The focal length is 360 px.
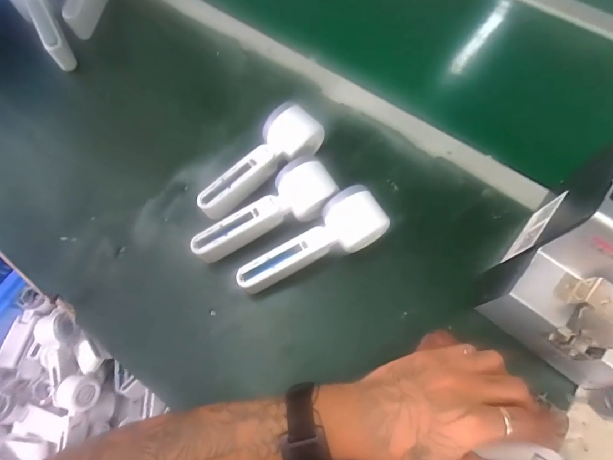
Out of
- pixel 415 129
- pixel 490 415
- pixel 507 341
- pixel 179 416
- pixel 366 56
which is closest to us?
pixel 490 415

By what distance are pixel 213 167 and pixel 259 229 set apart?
12.8cm

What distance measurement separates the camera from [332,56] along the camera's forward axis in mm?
874

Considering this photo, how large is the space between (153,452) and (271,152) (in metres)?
0.300

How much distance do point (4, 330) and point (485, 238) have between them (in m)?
0.828

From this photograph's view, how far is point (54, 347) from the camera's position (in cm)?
66.0

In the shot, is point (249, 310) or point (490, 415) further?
point (249, 310)

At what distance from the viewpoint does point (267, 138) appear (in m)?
0.417

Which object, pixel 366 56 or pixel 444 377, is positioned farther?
pixel 366 56

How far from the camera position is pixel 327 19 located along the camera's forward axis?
2.741 feet

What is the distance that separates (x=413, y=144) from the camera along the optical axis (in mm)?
443

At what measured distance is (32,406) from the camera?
0.643m

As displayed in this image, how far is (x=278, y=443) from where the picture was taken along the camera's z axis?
0.273 meters

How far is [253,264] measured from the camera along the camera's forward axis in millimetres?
361

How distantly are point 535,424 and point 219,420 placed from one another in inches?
9.50

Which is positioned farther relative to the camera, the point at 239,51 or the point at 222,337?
the point at 239,51

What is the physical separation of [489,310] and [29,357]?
0.776m

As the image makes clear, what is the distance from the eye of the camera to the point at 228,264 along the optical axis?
400 millimetres

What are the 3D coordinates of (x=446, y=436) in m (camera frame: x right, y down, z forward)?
(0.098, 0.144, 0.251)

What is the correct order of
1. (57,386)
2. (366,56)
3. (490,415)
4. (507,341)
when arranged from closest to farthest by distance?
(490,415), (507,341), (57,386), (366,56)

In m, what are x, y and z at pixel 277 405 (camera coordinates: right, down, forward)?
(-0.024, 0.144, 0.293)

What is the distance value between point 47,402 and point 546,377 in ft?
2.518

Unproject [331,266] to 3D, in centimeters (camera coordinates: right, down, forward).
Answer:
(2.7, 4.0, 39.6)
